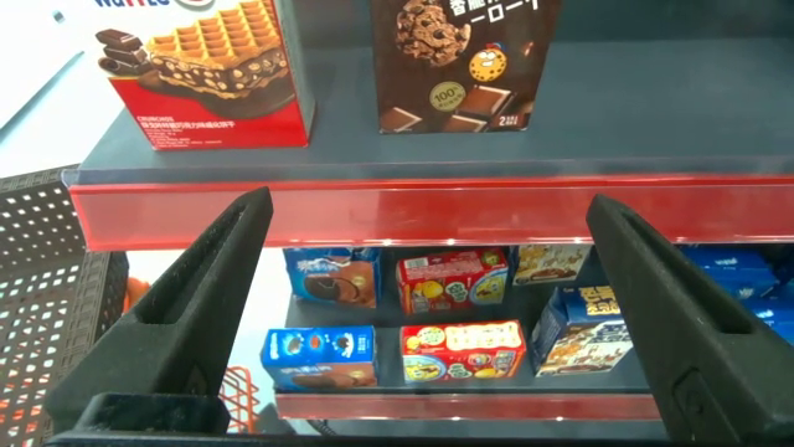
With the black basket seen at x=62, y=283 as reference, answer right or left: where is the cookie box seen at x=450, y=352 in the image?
right
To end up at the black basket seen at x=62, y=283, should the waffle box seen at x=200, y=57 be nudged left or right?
left
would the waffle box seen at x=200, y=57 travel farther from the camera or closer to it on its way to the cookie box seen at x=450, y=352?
farther
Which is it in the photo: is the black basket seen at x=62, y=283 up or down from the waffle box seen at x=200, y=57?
down
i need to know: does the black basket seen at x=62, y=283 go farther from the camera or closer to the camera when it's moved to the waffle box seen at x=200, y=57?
closer
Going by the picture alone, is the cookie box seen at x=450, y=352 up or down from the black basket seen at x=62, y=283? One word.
down
